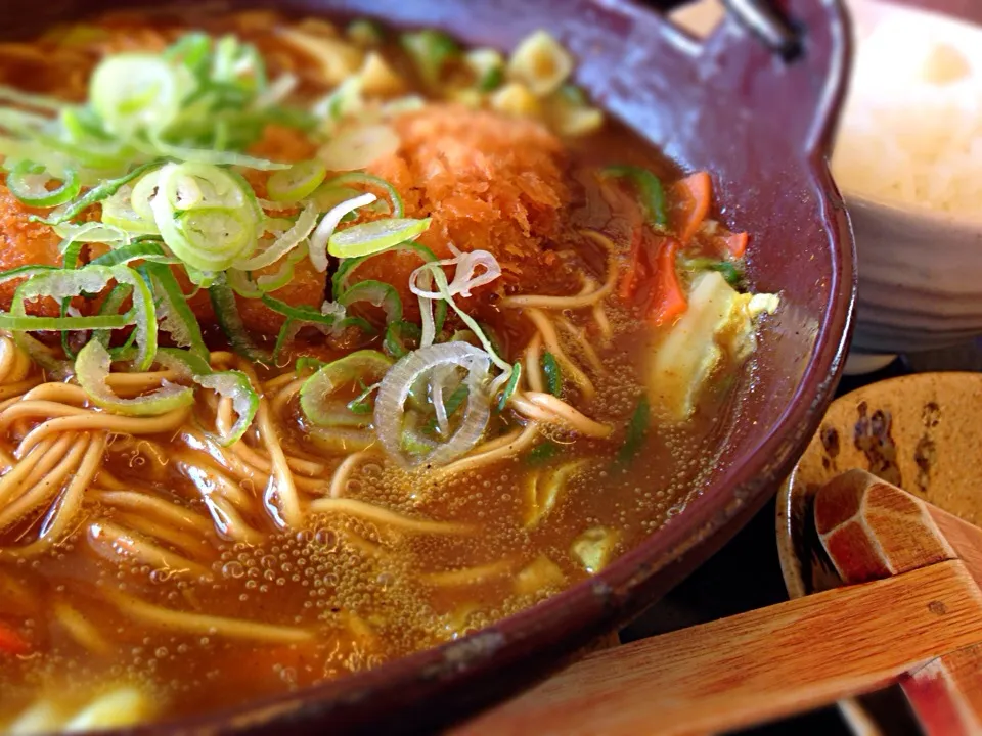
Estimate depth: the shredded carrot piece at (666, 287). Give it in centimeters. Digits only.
34.0
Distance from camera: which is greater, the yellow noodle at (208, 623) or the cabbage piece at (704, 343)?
cabbage piece
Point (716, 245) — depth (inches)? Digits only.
13.7
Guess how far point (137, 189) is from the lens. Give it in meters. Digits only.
0.306
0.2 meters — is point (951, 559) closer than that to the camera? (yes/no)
No.
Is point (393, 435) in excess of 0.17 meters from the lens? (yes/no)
Yes.
